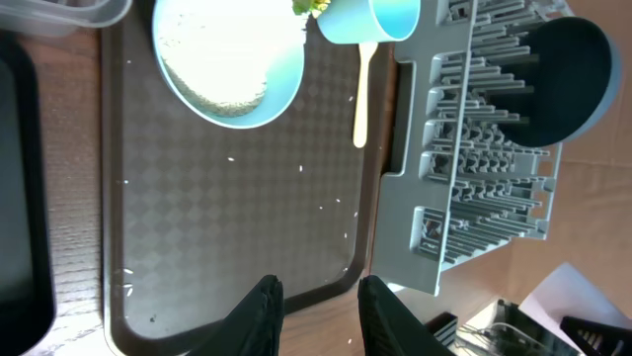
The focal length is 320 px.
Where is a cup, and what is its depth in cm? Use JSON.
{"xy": [356, 21], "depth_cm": 29.1}
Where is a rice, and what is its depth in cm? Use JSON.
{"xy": [222, 38], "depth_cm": 26.4}
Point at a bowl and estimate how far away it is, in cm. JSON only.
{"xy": [283, 77], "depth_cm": 28.2}
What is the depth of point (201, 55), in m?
0.254
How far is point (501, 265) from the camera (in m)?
0.845
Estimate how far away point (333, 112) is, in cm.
36.9
